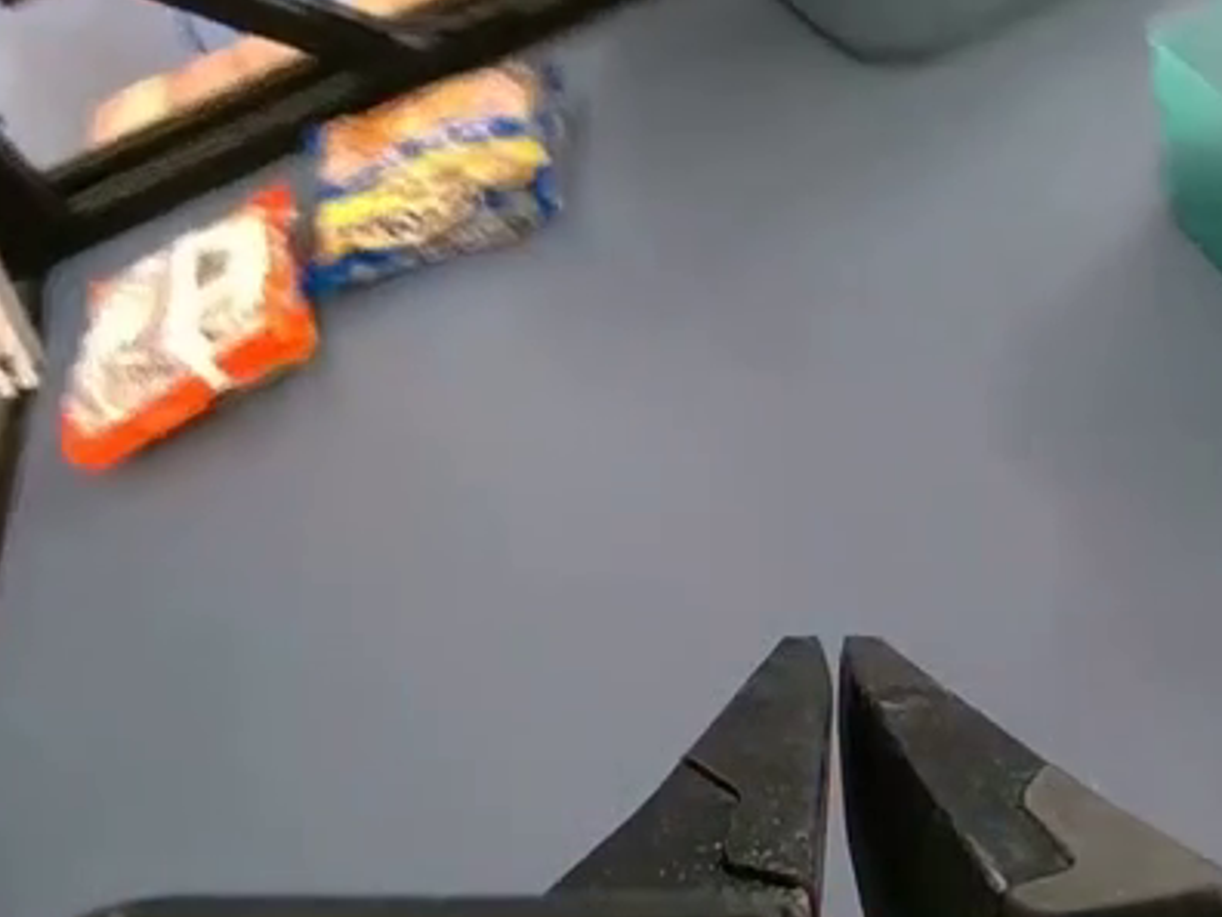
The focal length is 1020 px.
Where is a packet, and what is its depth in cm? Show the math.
Pixel: (199, 319)
Edges: (62, 397), (295, 269)
Size in the image = sqrt((295 - 62)^2 + (397 - 269)^2) = 266 px
Actual size: about 11.0 cm
Distance from the camera = focal length * actual size / size in the image = 1020 * 11.0 / 266 = 42.2 cm
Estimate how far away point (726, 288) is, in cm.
40.5
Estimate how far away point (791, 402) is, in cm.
36.1
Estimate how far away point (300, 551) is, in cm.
38.1
